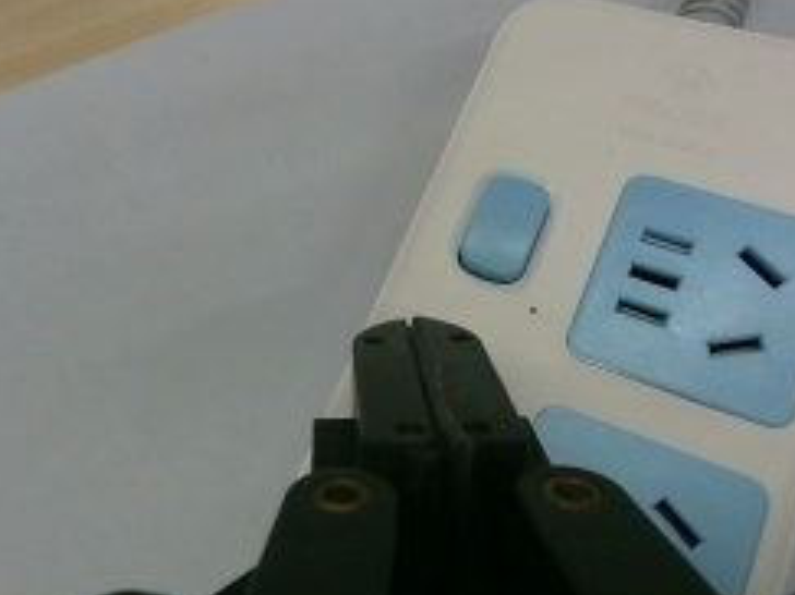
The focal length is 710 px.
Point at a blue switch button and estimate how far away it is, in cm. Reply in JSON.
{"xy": [505, 227], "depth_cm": 11.7}
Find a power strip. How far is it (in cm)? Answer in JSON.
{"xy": [646, 240], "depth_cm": 11.4}
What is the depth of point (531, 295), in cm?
11.5
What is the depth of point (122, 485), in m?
0.149
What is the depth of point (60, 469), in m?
0.153
